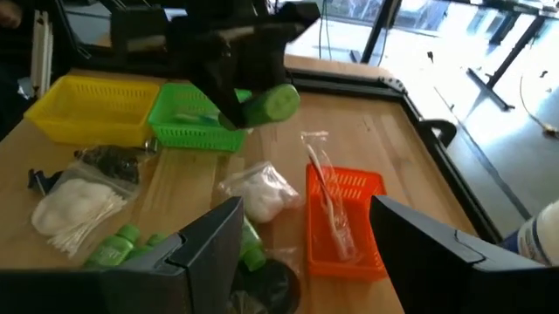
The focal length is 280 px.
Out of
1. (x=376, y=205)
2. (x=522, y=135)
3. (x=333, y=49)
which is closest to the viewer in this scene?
(x=376, y=205)

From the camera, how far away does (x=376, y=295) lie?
33.8 cm

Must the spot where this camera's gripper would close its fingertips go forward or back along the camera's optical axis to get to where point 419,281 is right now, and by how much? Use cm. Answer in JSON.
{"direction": "back", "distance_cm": 3.5}

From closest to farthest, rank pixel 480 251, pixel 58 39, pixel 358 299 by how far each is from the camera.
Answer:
pixel 480 251 → pixel 358 299 → pixel 58 39

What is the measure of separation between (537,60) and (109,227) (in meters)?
4.434

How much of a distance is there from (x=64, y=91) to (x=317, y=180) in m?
0.422

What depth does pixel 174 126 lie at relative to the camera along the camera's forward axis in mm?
418

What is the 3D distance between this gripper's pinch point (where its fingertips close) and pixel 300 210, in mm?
305

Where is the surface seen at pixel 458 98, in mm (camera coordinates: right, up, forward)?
(1629, 547, 2619)

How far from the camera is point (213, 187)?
0.412 metres

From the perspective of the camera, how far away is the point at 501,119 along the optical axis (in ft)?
8.073

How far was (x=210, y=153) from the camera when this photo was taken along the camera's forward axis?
1.506 ft

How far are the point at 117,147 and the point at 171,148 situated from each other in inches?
2.98

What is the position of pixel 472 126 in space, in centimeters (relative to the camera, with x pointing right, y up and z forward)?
(153.1, 24.2, 228.9)

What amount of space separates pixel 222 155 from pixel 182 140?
66mm

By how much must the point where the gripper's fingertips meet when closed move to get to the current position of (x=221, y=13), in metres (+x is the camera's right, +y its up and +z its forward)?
(-0.062, 0.134, 0.118)

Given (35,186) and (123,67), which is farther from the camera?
(123,67)

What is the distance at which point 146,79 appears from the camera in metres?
0.576

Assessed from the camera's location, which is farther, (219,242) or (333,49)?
(333,49)

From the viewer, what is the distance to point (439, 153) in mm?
538

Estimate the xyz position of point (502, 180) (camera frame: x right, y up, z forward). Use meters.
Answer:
(1.445, -0.163, 1.854)

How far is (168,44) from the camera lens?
0.691ft

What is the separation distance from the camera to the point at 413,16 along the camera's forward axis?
322.6 centimetres

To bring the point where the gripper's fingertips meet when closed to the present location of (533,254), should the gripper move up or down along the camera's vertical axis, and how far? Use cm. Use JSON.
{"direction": "down", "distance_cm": 5.3}

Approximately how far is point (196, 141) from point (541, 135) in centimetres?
300.0

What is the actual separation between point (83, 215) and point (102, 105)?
232mm

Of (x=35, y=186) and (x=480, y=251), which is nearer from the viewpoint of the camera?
(x=480, y=251)
